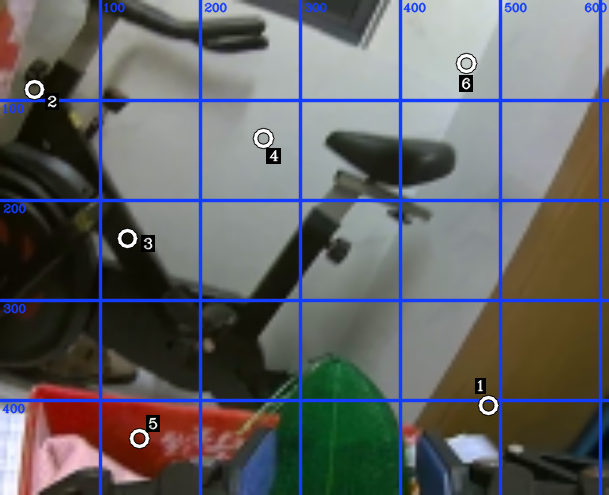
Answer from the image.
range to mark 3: 954 millimetres.
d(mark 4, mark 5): 964 millimetres.
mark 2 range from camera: 862 millimetres.
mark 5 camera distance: 311 millimetres.
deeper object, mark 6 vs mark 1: Mark 6.
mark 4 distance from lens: 1192 millimetres.
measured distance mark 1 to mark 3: 736 millimetres.
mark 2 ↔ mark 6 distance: 984 millimetres.
